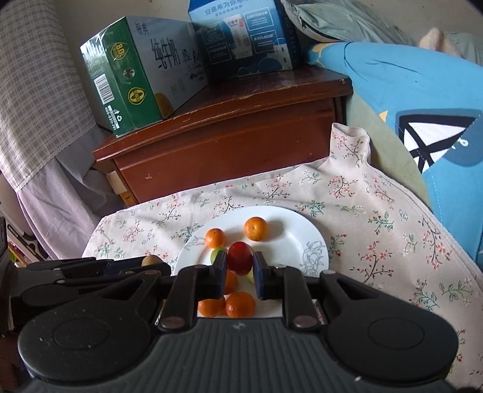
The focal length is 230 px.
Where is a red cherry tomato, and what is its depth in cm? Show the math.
Position in the image: (238, 258)
Edges: (239, 241), (239, 275)
Apparent span = 275 − 241 = 34 px
True span ≈ 2.2 cm
Distance from the camera = focal length × true span ÷ apparent span = 230 × 2.2 ÷ 34 = 14.9 cm
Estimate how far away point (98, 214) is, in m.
0.587
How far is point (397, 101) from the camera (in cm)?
17.9
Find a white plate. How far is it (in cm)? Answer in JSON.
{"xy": [294, 243], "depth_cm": 29.1}
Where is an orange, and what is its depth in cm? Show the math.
Position in the image: (240, 303)
Edges: (225, 304), (255, 304)
Apparent span = 255 − 225 = 30 px
True span ≈ 3.1 cm
Distance from the camera = focal length × true span ÷ apparent span = 230 × 3.1 ÷ 30 = 23.8 cm
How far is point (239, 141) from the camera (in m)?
0.377
